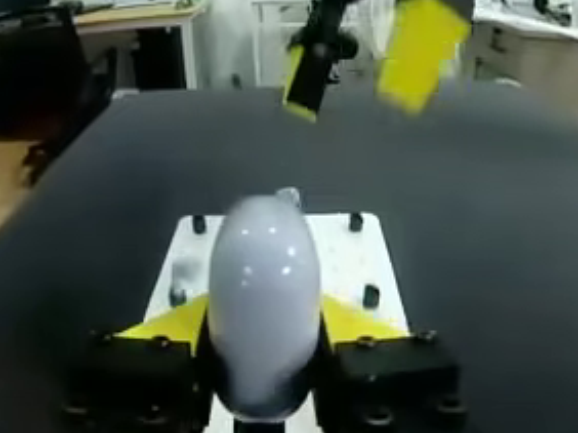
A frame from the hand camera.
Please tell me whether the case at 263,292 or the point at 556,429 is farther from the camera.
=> The point at 556,429.
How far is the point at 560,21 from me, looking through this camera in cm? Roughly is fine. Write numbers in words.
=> One hundred thirty-three centimetres.
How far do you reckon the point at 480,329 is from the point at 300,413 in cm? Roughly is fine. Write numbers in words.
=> Twelve centimetres.
